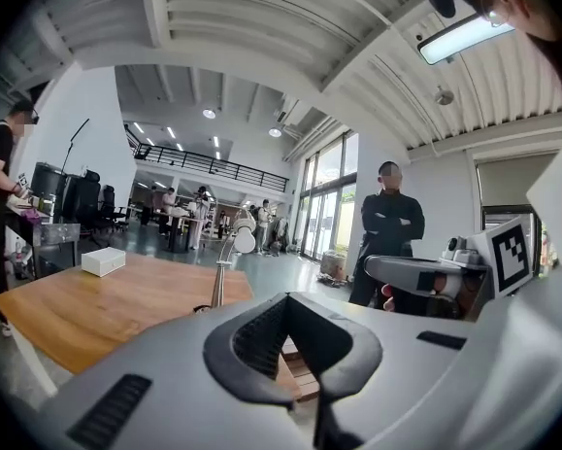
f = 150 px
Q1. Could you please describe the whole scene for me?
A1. This is a wide-angle view of a bright, high-ceilinged indoor workspace, with a grey and black gripper in the foreground. A table with a small white box on it stands to the left, and a man with crossed arms stands to the right. Further back there are other people, office chairs, tall windows and an upper level with a railing.

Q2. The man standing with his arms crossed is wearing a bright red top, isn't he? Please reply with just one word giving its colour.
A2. Black

Q3. What distance is there between the lamp at (245, 239) and pixel (359, 180)?
A3. About 3.74 meters

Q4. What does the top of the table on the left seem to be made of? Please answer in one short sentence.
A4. The tabletop seems to be made of wood.

Q5. Check whether pixel (372, 111) lies at a greater depth than the lamp at (245, 239).
A5. Yep

